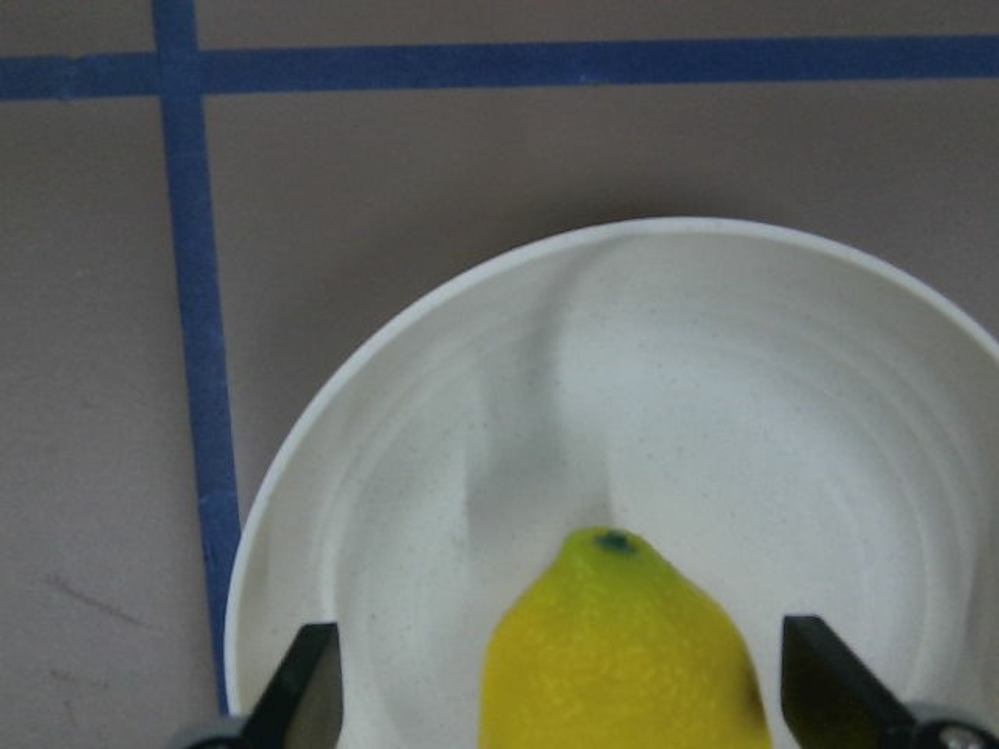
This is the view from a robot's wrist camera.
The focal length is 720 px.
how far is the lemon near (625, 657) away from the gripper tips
About 3.1 centimeters.
